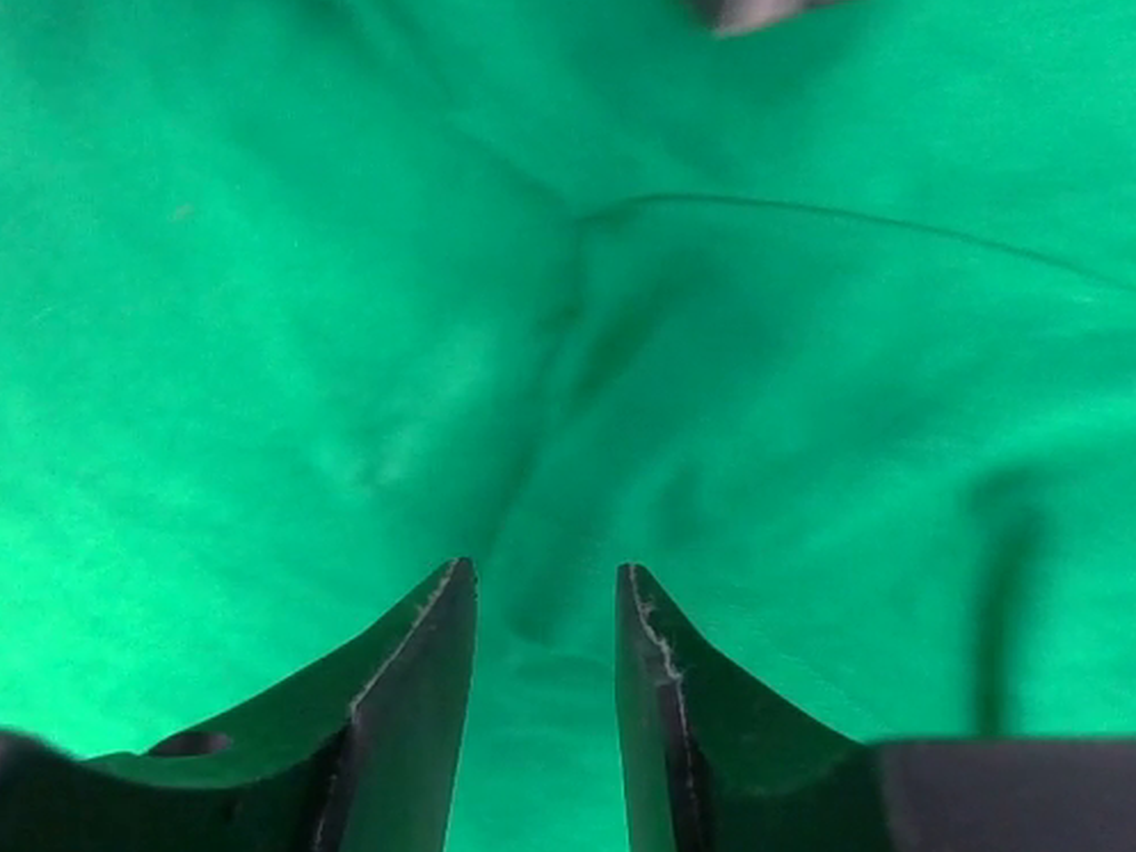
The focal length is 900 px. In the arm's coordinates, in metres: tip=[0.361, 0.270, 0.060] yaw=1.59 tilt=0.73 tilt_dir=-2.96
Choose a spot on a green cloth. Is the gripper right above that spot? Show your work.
Green cloth: at (296, 268)
Where the gripper would land: (577, 533)
Gap right in the picture ≈ -0.059 m
Gap up in the picture ≈ 0.055 m
Picture right, in the arm's axes = (cos(yaw), sin(yaw)) = (cos(1.59), sin(1.59)) = (-0.019, 1.000)
Picture up, in the arm's axes = (-sin(yaw), cos(yaw)) = (-1.000, -0.019)
Move = gap right * picture right + gap up * picture up = -0.059 * (-0.019, 1.000) + 0.055 * (-1.000, -0.019) = (-0.054, -0.060) m
New position = tip + move = (0.361, 0.270) + (-0.054, -0.060) = (0.307, 0.210) m
Distance to move = sqrt((-0.054)^2 + (-0.060)^2) = 0.081 m
Lined up (within 0.02 m)? 0.081 >= 0.02, so no
